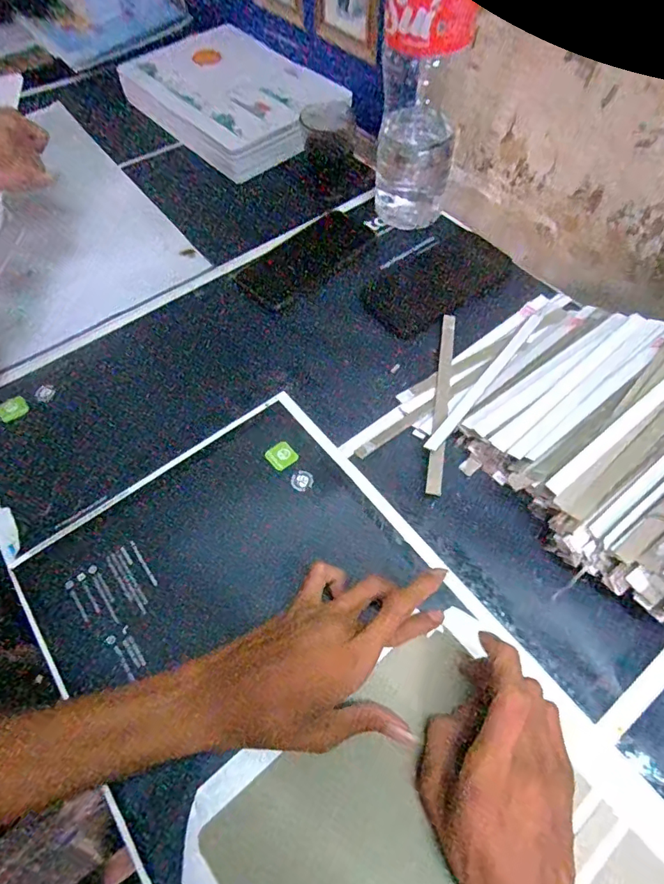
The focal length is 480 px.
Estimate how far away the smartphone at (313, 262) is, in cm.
57.6
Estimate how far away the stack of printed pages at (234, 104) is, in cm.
72.2
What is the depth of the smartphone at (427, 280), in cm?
56.6
